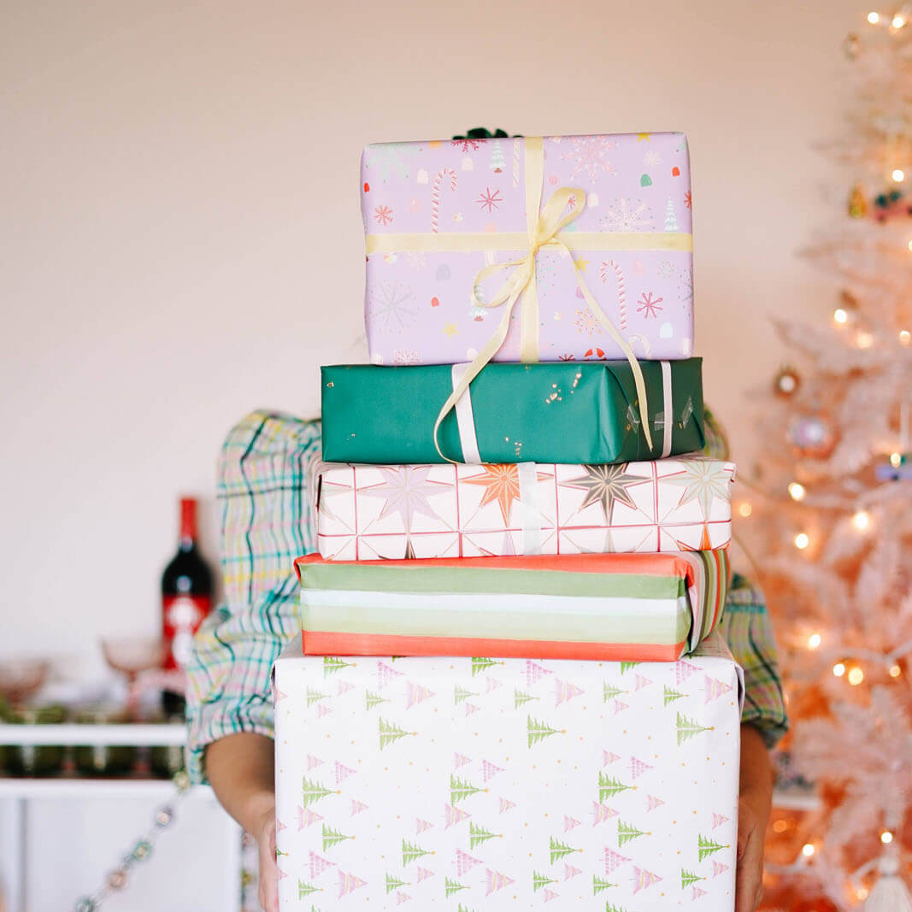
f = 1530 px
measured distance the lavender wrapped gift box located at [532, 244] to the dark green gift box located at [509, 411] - 0.5 feet
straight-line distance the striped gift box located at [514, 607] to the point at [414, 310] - 0.8 feet
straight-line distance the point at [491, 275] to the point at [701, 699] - 1.2 feet
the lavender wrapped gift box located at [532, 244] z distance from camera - 4.1 feet
